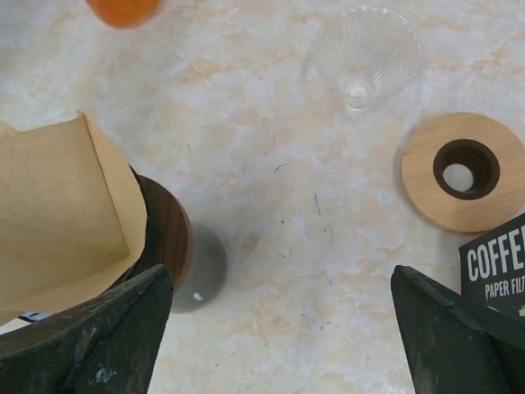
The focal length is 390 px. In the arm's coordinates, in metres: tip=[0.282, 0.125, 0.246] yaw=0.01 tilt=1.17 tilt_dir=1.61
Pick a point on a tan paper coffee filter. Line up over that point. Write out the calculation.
Tan paper coffee filter: pixel (34, 239)
Spot straight below the gripper: (306, 312)
Error right in the picture: about -0.149 m
Error up in the picture: about 0.029 m
Picture right, in the arm's axes = (cos(yaw), sin(yaw)) = (cos(0.01), sin(0.01)) = (1.000, 0.010)
Picture up, in the arm's axes = (-sin(yaw), cos(yaw)) = (-0.010, 1.000)
Move = error right * picture right + error up * picture up = -0.149 * (1.000, 0.010) + 0.029 * (-0.010, 1.000) = (-0.149, 0.028) m
Target = tip + move = (0.282, 0.125) + (-0.149, 0.028) = (0.133, 0.153) m
Length of the move = sqrt((-0.149)^2 + 0.028^2) = 0.152 m
Lined up before moving (within 0.02 m)? 0.152 >= 0.02, so no
